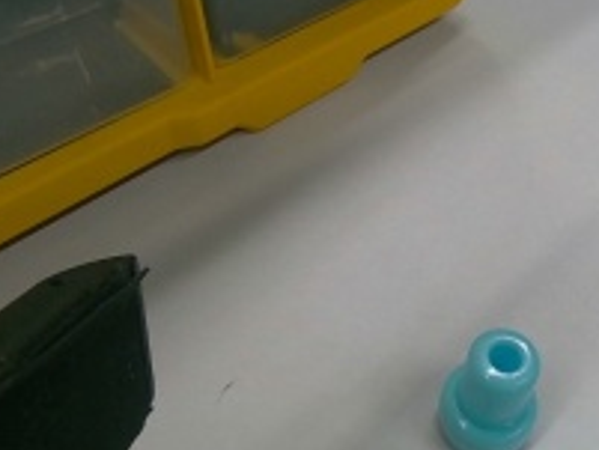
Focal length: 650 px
<question>I want the one farther from the camera, the point at (371, 260) or the point at (448, 123).</question>
<answer>the point at (448, 123)</answer>
<question>i need the depth for the point at (335, 123)</question>
<answer>~10.2 in</answer>
<question>Judge whether the point at (78, 120) lies more than 10 in away from the camera. Answer yes or no.</question>
<answer>no</answer>
<question>Tell me the distance from the viewpoint to the point at (368, 153).</question>
<answer>~9.7 in</answer>
<question>How far do you reckon the point at (78, 120) is from the point at (371, 260)?</question>
<answer>~4.1 in</answer>
<question>What depth would a depth sensor at the camera report for the point at (213, 138)?</question>
<answer>~9.6 in</answer>
